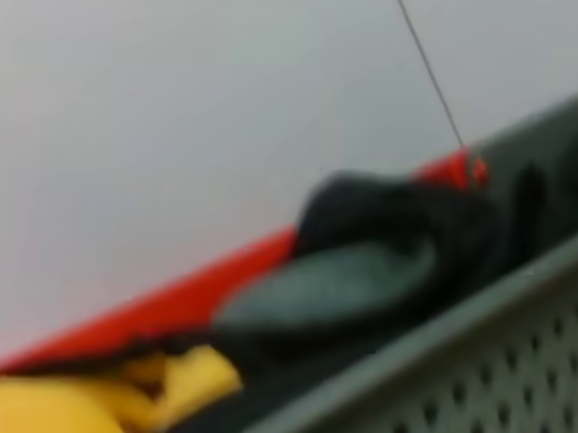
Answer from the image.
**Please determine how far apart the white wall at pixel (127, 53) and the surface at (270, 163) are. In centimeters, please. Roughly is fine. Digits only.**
9

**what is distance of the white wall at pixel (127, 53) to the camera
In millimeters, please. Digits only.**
489

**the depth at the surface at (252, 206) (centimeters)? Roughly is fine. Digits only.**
50

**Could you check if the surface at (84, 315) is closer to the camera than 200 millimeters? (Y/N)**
N.

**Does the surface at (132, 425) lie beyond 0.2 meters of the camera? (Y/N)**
Y.

